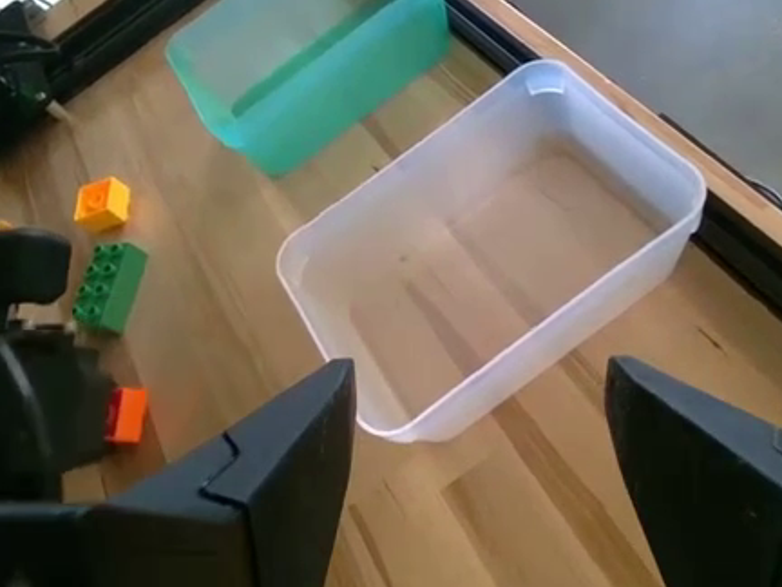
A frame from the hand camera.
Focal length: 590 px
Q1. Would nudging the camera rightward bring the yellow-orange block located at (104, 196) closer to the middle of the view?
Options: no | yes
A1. no

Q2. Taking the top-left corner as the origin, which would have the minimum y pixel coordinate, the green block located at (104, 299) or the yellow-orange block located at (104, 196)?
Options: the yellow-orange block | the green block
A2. the yellow-orange block

